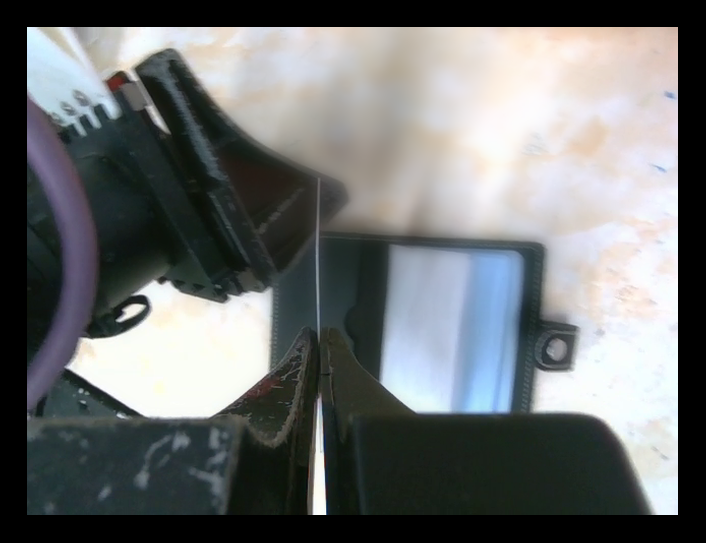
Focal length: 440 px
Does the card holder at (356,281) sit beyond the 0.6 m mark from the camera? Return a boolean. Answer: false
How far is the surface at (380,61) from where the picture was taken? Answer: about 0.256 m
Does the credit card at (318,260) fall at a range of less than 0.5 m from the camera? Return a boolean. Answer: true
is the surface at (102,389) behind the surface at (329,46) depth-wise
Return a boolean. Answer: true
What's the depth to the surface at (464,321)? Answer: about 0.245 m
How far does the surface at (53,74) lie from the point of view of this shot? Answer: about 0.151 m
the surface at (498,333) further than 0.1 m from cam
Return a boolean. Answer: true
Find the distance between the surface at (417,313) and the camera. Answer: about 0.252 m
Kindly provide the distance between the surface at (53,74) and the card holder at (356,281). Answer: about 0.171 m
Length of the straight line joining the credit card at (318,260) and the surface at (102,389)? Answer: about 0.221 m
